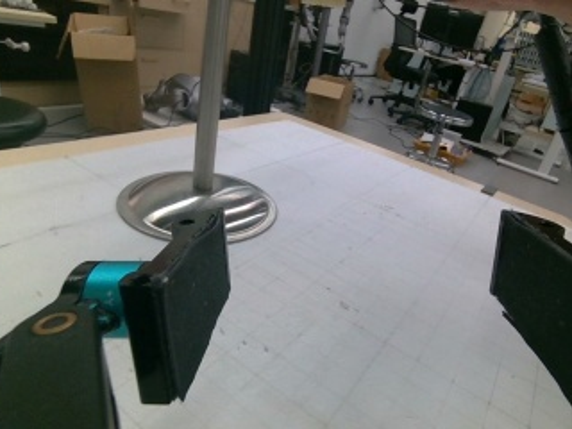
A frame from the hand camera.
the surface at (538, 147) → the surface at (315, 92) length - 2.41 meters
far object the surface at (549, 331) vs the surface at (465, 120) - The surface at (465, 120)
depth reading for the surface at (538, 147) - 3.61 meters
